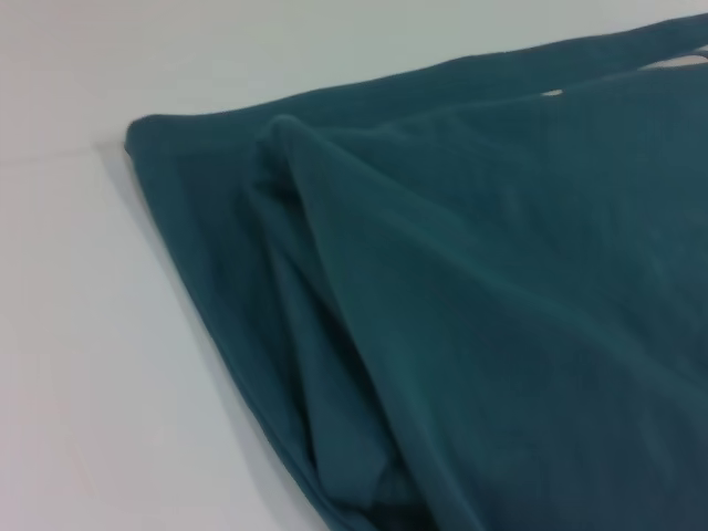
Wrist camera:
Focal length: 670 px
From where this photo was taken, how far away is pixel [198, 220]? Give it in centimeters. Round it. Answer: 27
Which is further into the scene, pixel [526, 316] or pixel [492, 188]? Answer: pixel [492, 188]
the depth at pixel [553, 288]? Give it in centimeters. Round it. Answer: 26
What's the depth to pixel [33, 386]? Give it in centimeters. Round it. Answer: 22
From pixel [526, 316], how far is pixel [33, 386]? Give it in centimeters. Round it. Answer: 17
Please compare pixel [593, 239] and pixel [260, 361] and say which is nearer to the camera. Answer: pixel [260, 361]
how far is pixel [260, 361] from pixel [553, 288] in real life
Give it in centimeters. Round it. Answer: 12
